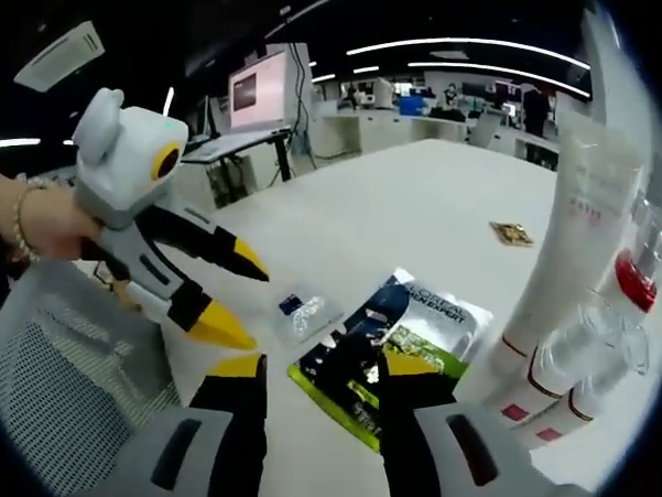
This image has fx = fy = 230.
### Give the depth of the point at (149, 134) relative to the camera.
9.2 centimeters

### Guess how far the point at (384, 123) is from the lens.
240.1 centimeters

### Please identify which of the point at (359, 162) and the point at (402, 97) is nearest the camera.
The point at (359, 162)

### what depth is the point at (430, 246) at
28.9 centimeters

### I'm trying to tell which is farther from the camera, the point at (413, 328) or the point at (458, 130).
The point at (458, 130)

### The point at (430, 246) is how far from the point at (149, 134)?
31.2 centimeters

